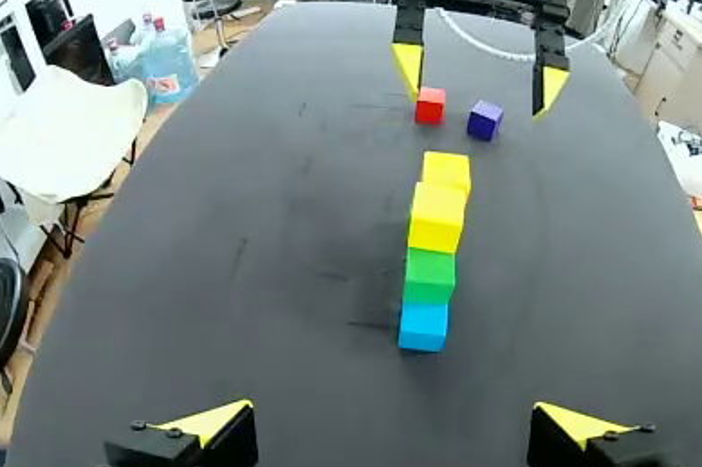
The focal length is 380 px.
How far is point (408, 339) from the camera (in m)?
0.254
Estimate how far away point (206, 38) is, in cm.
216.8
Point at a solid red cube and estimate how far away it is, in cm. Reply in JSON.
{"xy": [432, 98], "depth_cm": 38.6}
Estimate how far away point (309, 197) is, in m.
0.340
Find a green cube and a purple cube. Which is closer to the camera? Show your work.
Green cube: at (432, 278), depth ~ 23.2 cm
Purple cube: at (484, 121), depth ~ 38.0 cm
Depths: 23.2 < 38.0
Closer: green cube
